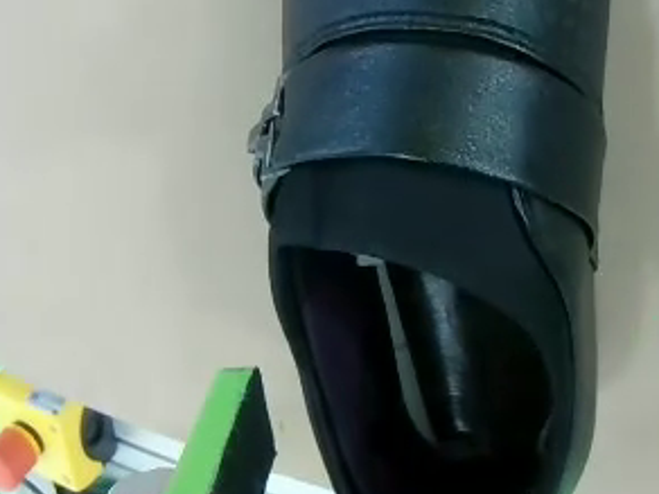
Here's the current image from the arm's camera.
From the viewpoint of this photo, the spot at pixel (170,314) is 13 inches away.
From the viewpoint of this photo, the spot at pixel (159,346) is 13 inches away.
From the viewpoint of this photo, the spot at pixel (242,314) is 12 inches away.
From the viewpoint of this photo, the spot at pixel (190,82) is 10 inches away.
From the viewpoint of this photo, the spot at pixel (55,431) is 22 inches away.
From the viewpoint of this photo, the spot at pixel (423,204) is 6 inches away.
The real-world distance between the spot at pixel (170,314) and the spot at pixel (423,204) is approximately 8 inches.
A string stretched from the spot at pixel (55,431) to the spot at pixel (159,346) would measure 11 inches.
